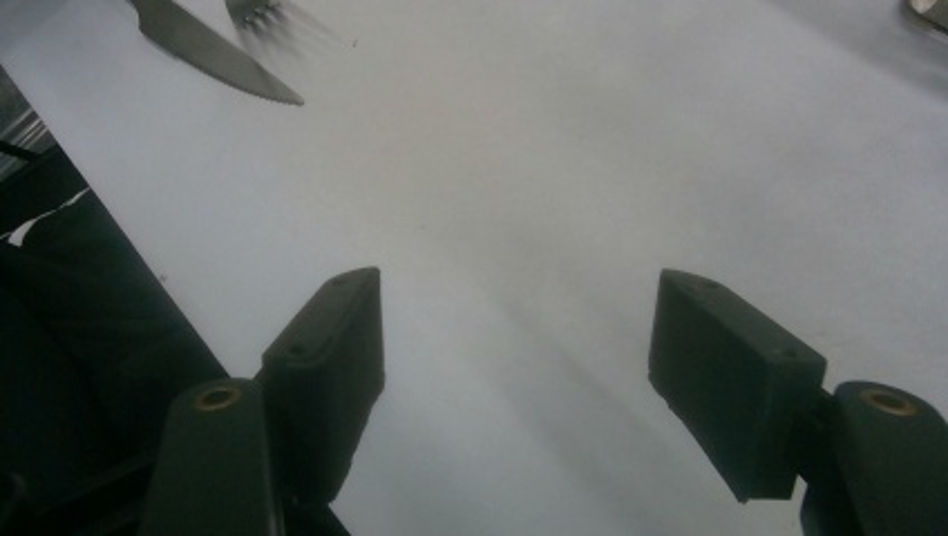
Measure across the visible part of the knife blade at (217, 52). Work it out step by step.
Physical span ≈ 1.7 cm
Endpoints: (204, 71), (226, 40)
Span in pixels = √((226 − 204)² + (71 − 40)²) = 38 px
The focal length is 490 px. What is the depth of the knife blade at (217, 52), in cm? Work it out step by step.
Depth = focal length × physical span / span in pixels = 490 × 1.7 / 38 = 21.9 cm
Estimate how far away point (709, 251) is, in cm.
16.2
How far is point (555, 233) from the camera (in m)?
0.172
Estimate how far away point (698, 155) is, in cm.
17.1
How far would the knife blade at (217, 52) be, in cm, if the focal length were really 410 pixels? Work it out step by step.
Depth = focal length × physical span / span in pixels = 410 × 1.7 / 38 = 18.3 cm
